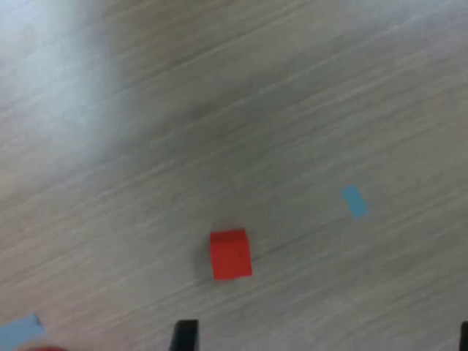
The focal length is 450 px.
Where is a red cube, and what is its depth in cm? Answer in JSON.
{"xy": [231, 263], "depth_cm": 29.0}
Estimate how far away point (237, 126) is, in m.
0.30
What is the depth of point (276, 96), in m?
0.30
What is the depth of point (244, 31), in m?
0.29
